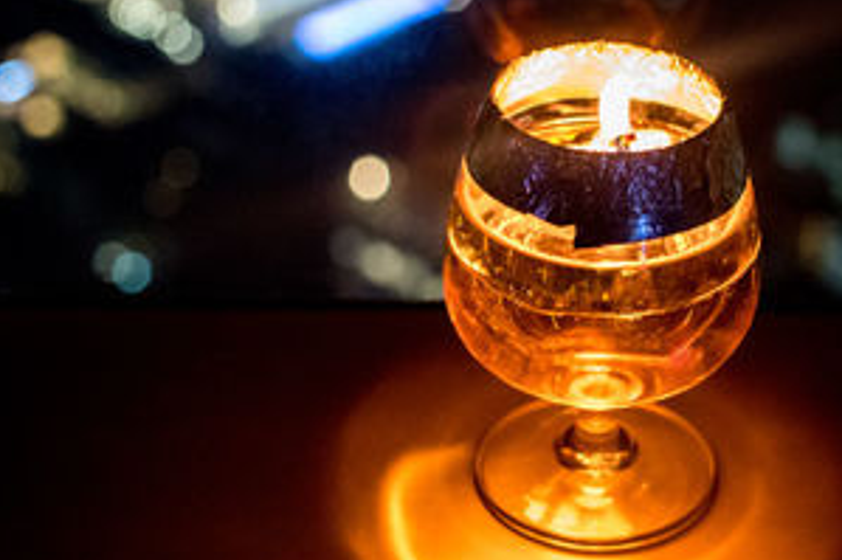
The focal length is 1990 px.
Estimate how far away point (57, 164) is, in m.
0.633
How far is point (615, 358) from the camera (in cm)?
47.8
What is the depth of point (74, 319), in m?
0.568
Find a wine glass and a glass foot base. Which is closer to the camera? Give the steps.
Wine glass: pixel (601, 285), depth: about 46.7 cm
Glass foot base: pixel (595, 491), depth: about 52.3 cm
Compare the depths: 46.7 < 52.3
Closer: wine glass
